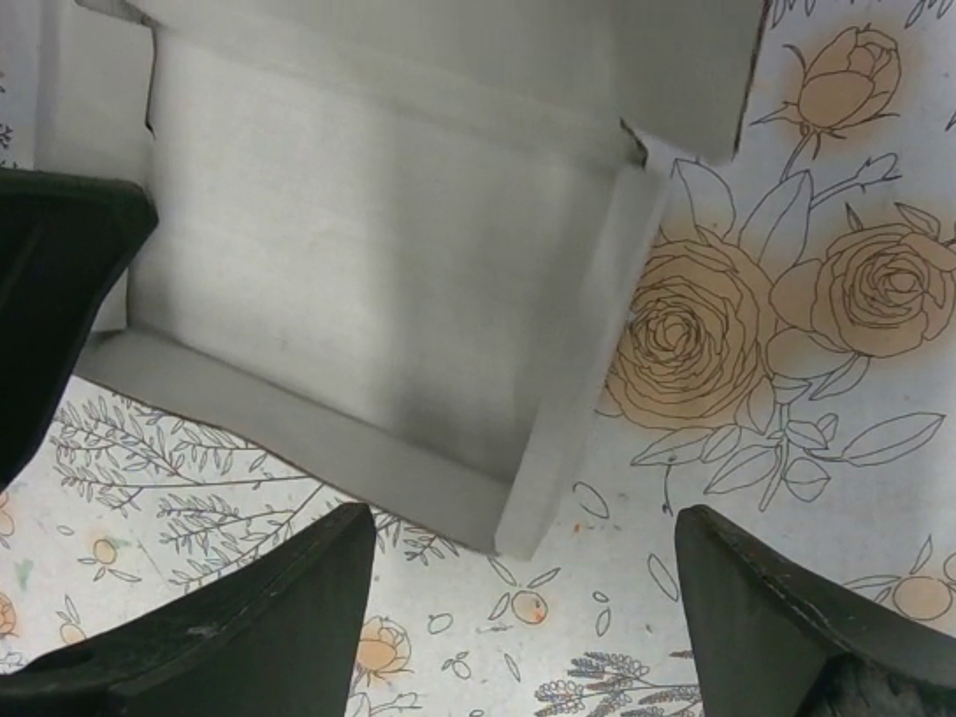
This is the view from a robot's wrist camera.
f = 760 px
my fingertips and the white paper box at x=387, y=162: how far apart (meters)? Round it.
Answer:
0.08m
